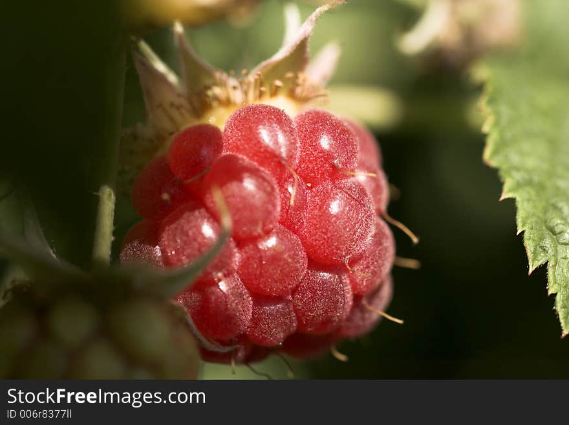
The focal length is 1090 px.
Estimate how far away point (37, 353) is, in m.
0.061
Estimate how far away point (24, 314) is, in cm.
6.3
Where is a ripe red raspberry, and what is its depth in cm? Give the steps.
Position in the image: (275, 230)
Edge pixels: (174, 141), (375, 322)
Size in the image = sqrt((375 - 174)**2 + (322 - 141)**2) = 270 px
Actual size ~ 1.8 cm
Distance = focal length * actual size / size in the image = 1090 * 1.8 / 270 = 7.3 cm
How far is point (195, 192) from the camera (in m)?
0.072
